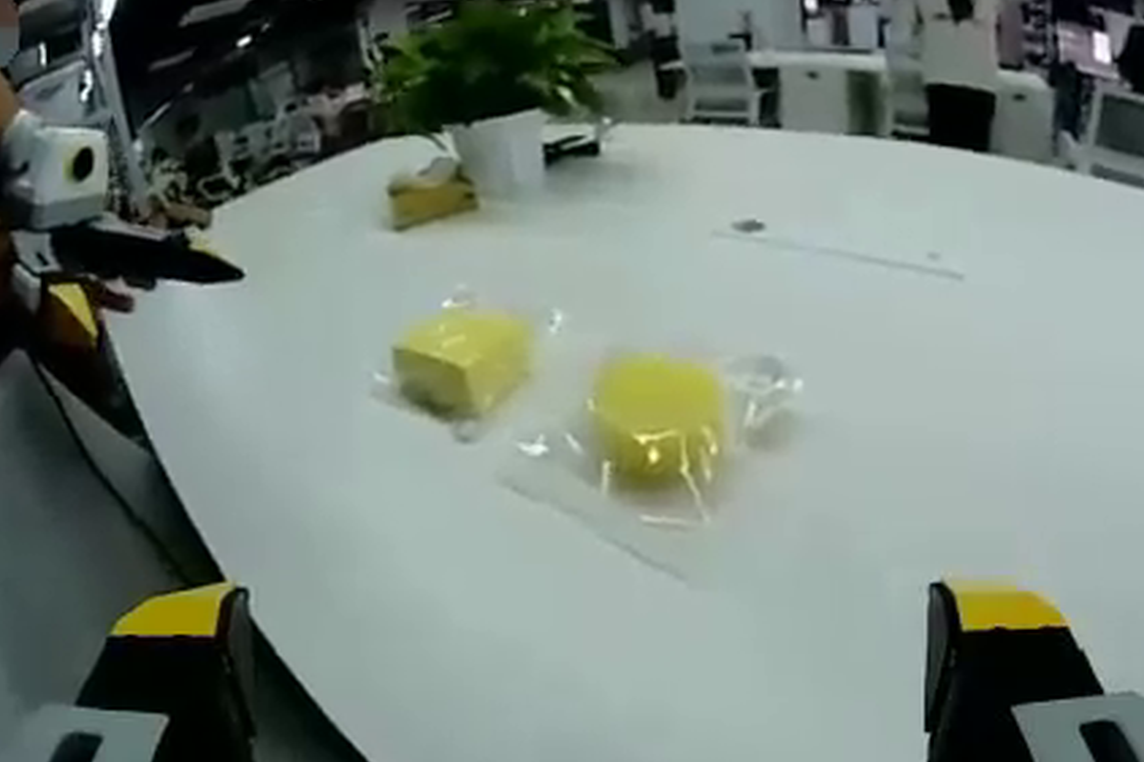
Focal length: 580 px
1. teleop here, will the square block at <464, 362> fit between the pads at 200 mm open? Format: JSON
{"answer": true}
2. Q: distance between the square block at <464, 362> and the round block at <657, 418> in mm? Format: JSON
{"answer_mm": 140}
